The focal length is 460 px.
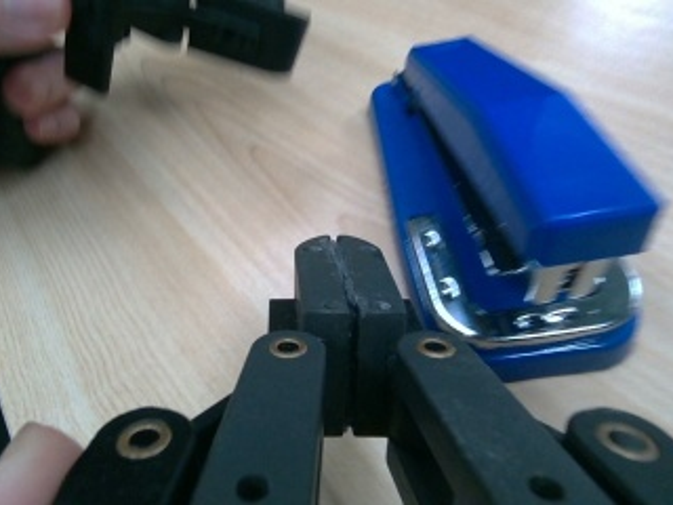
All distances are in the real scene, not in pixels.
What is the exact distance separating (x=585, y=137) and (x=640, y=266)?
65mm

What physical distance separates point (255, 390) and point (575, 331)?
0.091 metres

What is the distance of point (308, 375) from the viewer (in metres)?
0.064

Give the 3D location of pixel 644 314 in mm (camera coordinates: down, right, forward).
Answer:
(18, 87, 138)

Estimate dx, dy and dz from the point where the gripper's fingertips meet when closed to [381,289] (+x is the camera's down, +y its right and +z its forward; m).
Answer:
(0.000, 0.009, -0.030)

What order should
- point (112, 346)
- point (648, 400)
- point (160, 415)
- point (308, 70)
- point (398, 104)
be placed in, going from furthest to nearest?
point (308, 70) → point (398, 104) → point (112, 346) → point (648, 400) → point (160, 415)

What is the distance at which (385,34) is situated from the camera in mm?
248

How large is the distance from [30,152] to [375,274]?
190 mm

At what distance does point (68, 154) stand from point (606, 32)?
0.873 ft

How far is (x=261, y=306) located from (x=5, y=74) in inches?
5.58

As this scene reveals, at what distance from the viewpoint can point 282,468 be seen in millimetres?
49

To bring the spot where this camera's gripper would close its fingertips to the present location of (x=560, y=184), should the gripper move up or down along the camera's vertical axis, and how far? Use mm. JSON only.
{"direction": "up", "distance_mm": 20}

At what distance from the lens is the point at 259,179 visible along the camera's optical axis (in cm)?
18.6

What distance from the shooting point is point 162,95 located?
233mm

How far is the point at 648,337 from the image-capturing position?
5.24 inches

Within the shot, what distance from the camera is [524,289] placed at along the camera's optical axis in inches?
4.86

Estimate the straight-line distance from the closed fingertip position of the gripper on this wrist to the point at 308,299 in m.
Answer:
0.033

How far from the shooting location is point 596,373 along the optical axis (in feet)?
0.420

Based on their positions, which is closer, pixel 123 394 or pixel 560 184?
pixel 560 184

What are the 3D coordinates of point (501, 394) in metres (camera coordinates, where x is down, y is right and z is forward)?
(0.019, 0.022, 0.063)

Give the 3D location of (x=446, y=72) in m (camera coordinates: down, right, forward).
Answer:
(-0.055, 0.034, 0.144)

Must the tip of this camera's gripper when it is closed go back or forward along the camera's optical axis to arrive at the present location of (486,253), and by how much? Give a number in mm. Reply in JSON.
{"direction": "forward", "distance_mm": 18}

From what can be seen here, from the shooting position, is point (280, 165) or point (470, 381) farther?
point (280, 165)

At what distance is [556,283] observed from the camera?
10.6 cm

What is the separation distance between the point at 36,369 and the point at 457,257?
139mm

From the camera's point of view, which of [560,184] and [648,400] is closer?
[560,184]

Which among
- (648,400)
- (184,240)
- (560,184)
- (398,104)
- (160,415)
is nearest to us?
(160,415)
